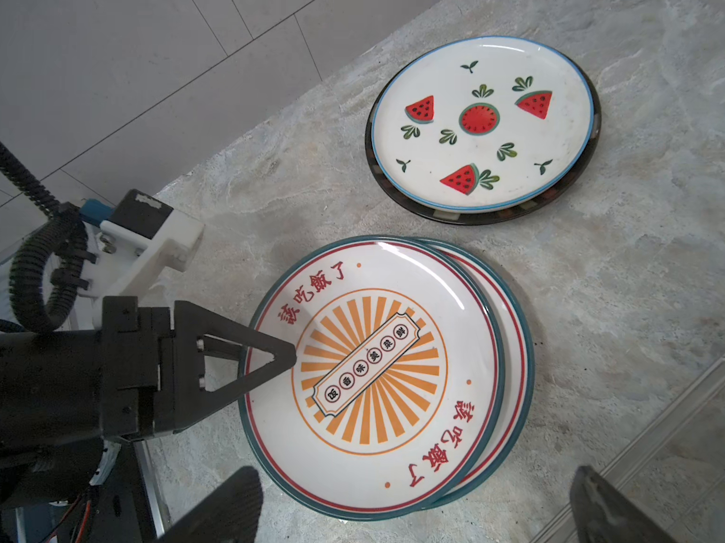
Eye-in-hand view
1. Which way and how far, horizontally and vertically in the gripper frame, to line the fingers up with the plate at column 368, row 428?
27 millimeters to the left; 101 millimeters down.
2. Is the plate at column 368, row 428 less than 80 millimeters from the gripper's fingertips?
No.
